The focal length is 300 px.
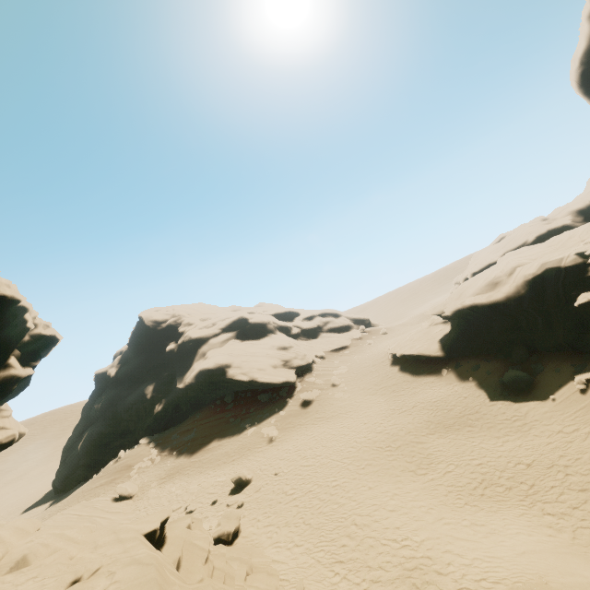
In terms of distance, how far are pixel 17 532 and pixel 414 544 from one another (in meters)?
13.8

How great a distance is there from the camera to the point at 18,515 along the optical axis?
124 ft

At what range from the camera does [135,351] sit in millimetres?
51000

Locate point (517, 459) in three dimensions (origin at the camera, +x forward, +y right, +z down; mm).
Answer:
(14469, 10919, 8071)

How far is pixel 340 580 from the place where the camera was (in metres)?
10.8

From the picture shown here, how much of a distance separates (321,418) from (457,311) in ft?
49.8

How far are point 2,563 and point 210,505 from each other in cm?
1298

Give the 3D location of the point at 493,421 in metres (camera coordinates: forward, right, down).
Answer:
(17.83, 12.01, 7.66)

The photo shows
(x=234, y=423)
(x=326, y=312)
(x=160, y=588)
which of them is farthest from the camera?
(x=326, y=312)

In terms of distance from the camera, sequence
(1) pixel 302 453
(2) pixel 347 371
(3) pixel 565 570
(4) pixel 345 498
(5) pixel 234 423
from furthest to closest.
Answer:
(2) pixel 347 371, (5) pixel 234 423, (1) pixel 302 453, (4) pixel 345 498, (3) pixel 565 570

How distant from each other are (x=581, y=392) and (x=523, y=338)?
5.90m

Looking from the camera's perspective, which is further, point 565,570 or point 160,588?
point 565,570

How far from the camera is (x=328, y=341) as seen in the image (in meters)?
47.0

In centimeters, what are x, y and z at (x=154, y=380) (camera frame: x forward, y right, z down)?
(4422, -2107, 1278)

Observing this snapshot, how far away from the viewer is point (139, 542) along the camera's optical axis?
26.2ft

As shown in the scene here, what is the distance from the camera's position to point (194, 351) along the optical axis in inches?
1697

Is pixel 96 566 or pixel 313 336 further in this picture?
pixel 313 336

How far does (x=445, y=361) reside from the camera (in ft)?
87.1

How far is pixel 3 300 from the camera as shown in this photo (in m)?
9.25

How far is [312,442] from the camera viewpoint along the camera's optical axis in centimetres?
2305

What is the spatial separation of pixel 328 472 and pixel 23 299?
57.5 ft

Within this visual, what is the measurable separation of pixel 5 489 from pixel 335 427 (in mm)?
89685

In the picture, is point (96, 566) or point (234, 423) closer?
point (96, 566)
